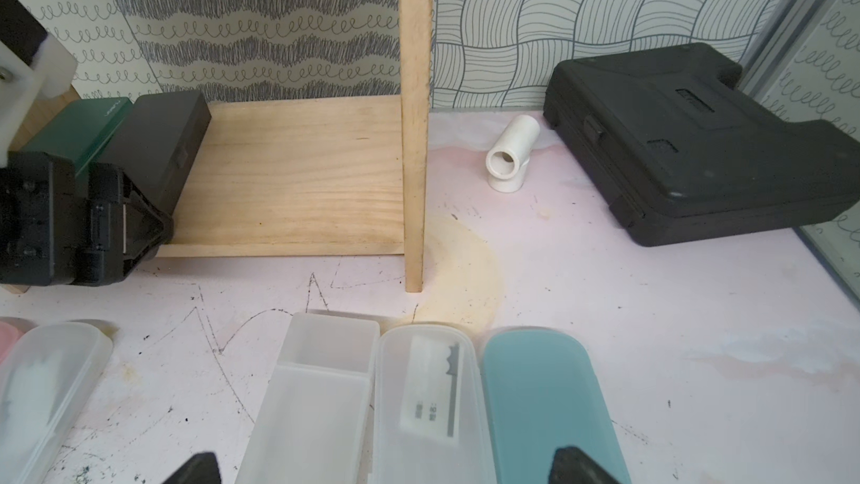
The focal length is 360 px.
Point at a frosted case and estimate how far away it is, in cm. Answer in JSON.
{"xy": [428, 448], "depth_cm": 22.6}
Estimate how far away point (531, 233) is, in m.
0.350
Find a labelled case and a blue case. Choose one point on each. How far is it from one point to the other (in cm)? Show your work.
Labelled case: at (302, 448), depth ~ 22.6 cm
Blue case: at (542, 423), depth ~ 23.2 cm
Offset across the image ~ 15.6 cm
Depth offset = 23.2 - 22.6 = 0.6 cm
Distance = sqrt(offset across the image**2 + depth offset**2) = sqrt(15.6**2 + 0.6**2) = 15.6 cm
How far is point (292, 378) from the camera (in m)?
0.252
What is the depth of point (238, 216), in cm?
29.4
